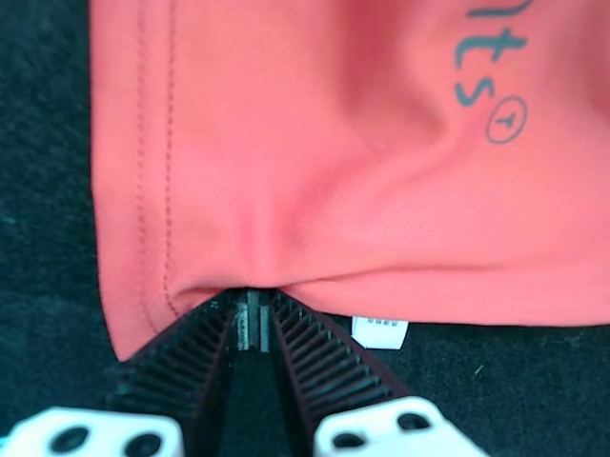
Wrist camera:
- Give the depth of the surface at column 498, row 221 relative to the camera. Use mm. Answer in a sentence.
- The surface at column 498, row 221 has a depth from the camera of 131 mm.
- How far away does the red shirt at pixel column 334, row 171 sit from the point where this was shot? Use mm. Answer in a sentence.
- The range from the camera to the red shirt at pixel column 334, row 171 is 120 mm.
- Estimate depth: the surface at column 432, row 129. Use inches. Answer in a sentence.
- Relative to the camera, the surface at column 432, row 129 sits at a depth of 4.7 in.
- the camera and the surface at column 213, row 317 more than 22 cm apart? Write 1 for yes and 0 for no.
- 0
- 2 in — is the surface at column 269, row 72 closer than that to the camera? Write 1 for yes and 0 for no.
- 0
